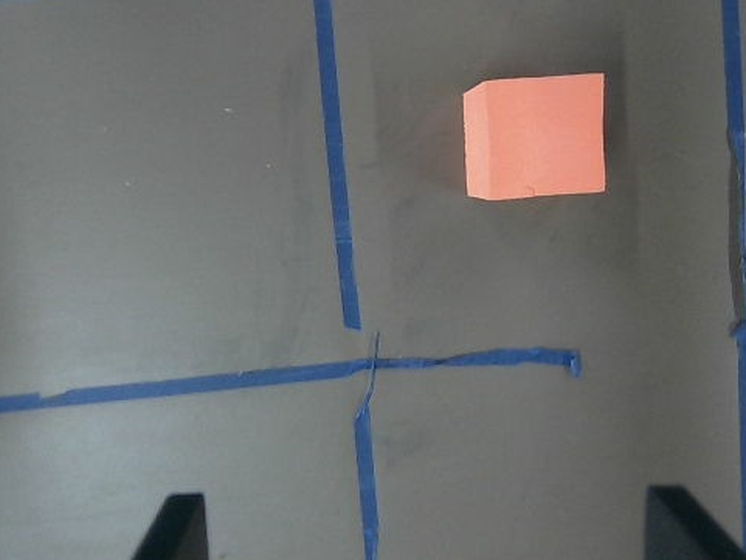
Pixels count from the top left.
As seen by the hand camera, should the hand move up or down to line up on the orange block?
up
Sideways, where's the orange block compared to the fingertips?
6.8 centimeters to the right
In the direction the gripper is pointing, how far off is the orange block?
about 21.2 centimeters
